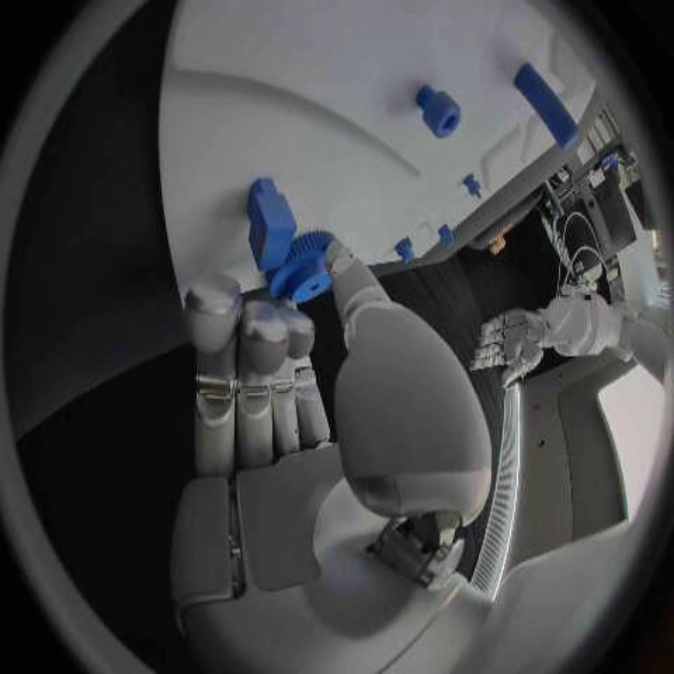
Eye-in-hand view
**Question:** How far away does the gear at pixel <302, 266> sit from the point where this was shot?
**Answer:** Approx. 13 cm.

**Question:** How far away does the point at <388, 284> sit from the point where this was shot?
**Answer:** Approx. 103 cm.

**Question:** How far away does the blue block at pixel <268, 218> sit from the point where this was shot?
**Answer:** Approx. 6 cm.

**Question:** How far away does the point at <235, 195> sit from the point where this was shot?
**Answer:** Approx. 6 cm.

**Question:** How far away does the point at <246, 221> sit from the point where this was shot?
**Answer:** Approx. 8 cm.

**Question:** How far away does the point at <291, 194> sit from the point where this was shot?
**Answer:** Approx. 8 cm.

